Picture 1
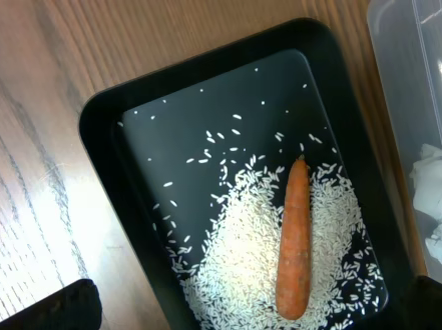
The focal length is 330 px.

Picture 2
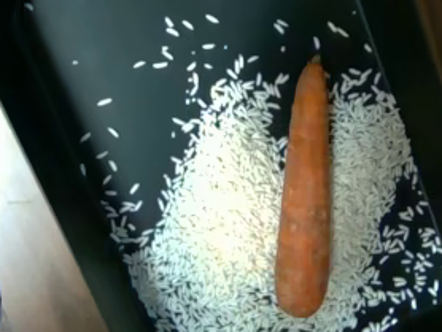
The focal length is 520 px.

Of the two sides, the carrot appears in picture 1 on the right.
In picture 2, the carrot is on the right.
